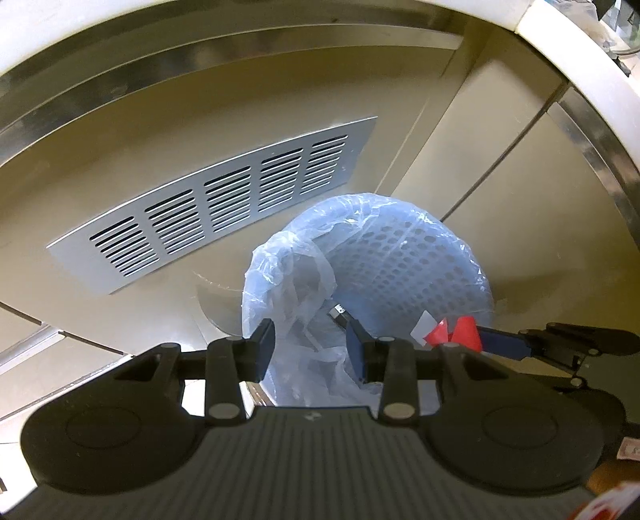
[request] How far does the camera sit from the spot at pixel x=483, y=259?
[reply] I'd say 285 mm.
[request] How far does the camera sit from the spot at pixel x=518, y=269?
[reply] I'd say 247 mm.
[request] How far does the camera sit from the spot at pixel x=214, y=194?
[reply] I'd say 177 mm.
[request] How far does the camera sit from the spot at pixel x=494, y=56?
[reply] I'd say 171 mm.
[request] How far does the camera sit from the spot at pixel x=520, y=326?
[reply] I'd say 264 mm.
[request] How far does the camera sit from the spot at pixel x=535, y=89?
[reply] I'd say 156 mm.
